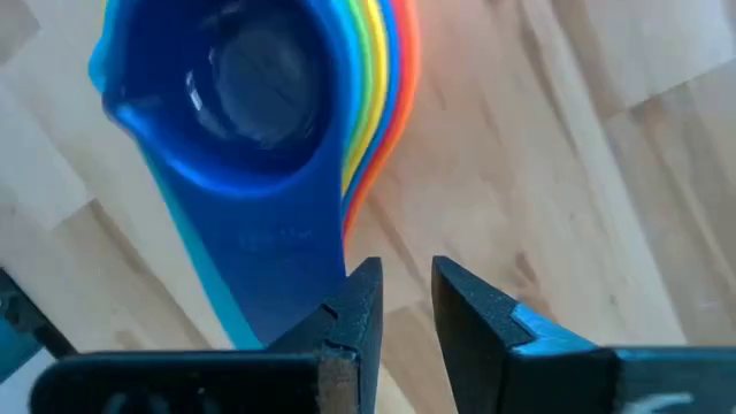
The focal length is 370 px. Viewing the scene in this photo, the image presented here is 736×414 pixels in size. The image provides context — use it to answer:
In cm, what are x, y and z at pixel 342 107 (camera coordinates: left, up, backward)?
(0.7, 2.2, -8.1)

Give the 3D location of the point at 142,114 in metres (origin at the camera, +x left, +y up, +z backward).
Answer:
(0.057, 0.023, -0.091)

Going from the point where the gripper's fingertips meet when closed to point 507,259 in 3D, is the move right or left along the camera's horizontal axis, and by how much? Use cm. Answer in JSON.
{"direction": "right", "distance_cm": 4.7}

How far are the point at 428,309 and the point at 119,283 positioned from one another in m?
0.17

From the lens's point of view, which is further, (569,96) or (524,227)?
(524,227)

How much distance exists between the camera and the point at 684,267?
149 mm

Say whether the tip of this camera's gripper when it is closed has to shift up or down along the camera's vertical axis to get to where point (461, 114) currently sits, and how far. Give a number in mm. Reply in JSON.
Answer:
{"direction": "up", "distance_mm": 55}

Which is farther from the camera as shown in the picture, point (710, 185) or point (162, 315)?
point (162, 315)

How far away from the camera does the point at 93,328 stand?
22.6 centimetres

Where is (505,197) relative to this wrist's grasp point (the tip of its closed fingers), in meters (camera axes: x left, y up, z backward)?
(-0.043, 0.023, -0.043)

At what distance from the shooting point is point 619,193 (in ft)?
0.47

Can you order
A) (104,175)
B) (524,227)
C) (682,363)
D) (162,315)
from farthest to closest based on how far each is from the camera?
(162,315) > (104,175) > (524,227) > (682,363)

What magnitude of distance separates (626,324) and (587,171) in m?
0.07

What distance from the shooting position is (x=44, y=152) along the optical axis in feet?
0.61

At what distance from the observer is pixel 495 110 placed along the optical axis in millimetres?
141

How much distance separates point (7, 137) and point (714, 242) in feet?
1.06

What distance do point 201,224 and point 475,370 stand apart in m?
0.08

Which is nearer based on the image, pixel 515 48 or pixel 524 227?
pixel 515 48

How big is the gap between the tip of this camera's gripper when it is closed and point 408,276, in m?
0.07

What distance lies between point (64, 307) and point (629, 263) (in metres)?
0.30

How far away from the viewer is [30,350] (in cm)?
23.7

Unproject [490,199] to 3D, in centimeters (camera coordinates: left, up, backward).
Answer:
(-4.8, 0.4, -15.4)

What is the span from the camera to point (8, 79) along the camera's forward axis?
175 mm

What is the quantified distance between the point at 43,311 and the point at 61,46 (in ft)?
0.54

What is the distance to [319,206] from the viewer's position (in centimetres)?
9.2

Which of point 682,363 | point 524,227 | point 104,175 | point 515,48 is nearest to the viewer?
point 682,363

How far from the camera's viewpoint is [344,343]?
0.06 m
